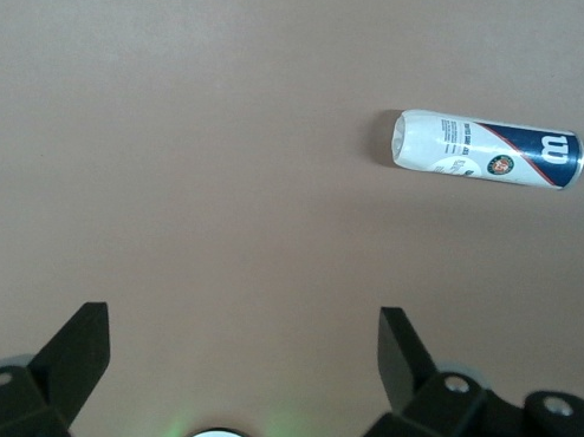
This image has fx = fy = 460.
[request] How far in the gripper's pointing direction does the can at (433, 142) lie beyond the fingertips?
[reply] 37.9cm from the fingertips.
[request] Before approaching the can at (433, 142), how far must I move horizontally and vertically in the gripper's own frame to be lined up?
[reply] Shift 19.7cm right and 5.0cm up.
